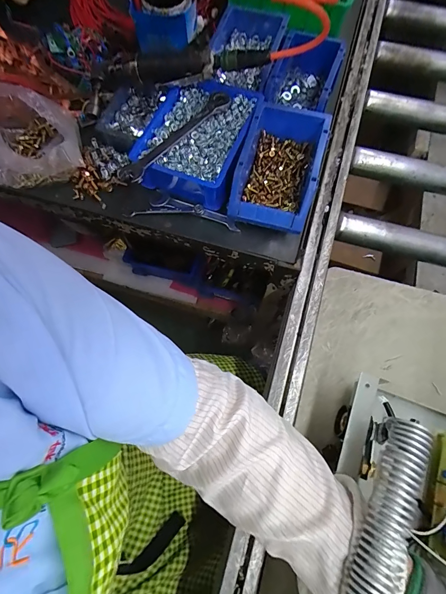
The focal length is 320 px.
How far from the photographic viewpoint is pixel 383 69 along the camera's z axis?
0.68 m

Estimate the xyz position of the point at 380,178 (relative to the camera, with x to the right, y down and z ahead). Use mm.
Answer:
(288, -217, 581)

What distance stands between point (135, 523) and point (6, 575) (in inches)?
13.30

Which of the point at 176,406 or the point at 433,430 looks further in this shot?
the point at 433,430

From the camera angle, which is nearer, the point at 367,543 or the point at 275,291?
the point at 367,543

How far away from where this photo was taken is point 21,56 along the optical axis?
0.54 metres

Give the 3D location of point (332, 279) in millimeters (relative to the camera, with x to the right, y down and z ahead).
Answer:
(164, -27, 476)

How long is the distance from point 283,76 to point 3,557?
2.257 ft

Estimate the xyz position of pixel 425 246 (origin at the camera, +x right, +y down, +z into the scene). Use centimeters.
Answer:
(32.4, -8.0, 51.0)

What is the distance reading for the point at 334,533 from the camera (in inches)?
10.00

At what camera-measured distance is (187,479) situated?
0.29 m

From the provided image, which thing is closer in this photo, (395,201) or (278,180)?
(278,180)

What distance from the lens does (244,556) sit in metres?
0.37

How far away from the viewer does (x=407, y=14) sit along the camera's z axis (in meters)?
0.70

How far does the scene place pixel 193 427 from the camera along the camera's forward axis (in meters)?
0.26

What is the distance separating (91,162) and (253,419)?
46.6 cm

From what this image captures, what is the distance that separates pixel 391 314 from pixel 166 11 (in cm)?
58.6

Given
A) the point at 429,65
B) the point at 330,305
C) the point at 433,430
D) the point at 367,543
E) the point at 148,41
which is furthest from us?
the point at 429,65

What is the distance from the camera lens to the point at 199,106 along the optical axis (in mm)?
523

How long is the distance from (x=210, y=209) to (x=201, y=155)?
0.08 metres

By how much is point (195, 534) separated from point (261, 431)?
0.37m

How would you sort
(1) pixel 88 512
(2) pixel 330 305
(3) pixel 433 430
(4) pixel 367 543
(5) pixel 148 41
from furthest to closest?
(5) pixel 148 41
(2) pixel 330 305
(3) pixel 433 430
(4) pixel 367 543
(1) pixel 88 512

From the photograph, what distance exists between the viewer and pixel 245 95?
50.2 cm
